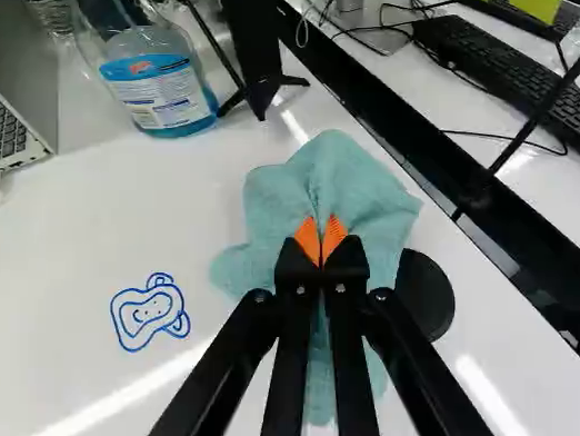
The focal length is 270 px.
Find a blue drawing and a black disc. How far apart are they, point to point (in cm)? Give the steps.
Blue drawing: at (149, 310), depth ~ 25.4 cm
Black disc: at (428, 295), depth ~ 26.0 cm
Difference across the image ~ 27.1 cm
Depth difference = 26.0 - 25.4 = 0.6 cm
Straight-line distance = sqrt(difference across the image**2 + depth difference**2) = sqrt(27.1**2 + 0.6**2) = 27.1 cm
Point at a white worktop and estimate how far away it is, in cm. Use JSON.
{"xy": [58, 239], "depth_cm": 29.2}
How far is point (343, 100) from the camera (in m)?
0.45
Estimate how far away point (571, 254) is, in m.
0.29
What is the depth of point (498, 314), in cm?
25.2
